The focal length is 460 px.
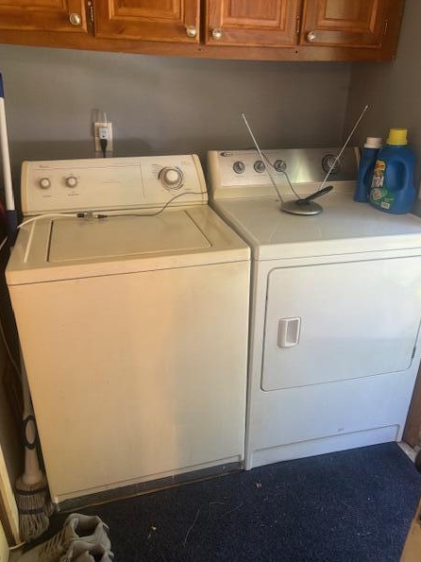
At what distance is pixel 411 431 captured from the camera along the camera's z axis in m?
1.87

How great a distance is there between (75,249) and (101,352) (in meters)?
0.32

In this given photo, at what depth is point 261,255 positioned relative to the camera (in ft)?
4.58

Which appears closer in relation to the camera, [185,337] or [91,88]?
[185,337]

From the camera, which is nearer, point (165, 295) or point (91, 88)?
point (165, 295)

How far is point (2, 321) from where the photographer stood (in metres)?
1.78

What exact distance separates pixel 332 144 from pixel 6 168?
1.49 meters

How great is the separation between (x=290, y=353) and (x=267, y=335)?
12cm

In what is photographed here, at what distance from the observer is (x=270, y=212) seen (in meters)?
1.70

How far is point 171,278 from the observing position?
1.36 metres

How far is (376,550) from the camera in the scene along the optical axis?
1481mm

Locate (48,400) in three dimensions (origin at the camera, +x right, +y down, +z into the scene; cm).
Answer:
(-49, 37, 141)

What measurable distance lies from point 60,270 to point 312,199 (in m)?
1.01

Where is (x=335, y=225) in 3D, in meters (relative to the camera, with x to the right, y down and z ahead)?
(0.43, -0.19, 1.58)

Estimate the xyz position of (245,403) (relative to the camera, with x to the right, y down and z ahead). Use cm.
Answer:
(13, 44, 163)

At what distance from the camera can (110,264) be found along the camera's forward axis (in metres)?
1.30

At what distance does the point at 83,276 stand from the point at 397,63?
1.44 m

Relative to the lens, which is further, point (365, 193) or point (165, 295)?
point (365, 193)

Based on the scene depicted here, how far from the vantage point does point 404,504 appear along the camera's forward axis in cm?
163

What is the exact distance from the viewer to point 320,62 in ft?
6.72

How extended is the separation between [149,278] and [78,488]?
2.65 feet
